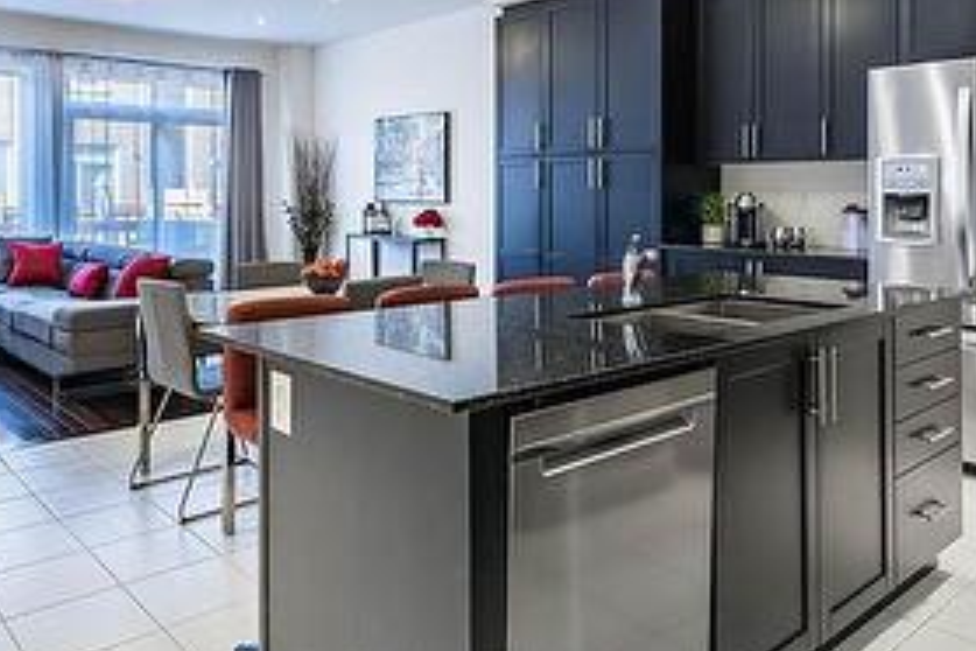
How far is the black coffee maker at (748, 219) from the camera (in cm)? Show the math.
Edges: (747, 192), (746, 247)
Actual size ≈ 33.8 cm
Size in pixels = √((747 - 746)² + (247 - 192)²) = 55 px
Focal length ≈ 860 px
Distance from the camera = focal length · actual size / size in pixels = 860 · 33.8 / 55 = 528.5 cm
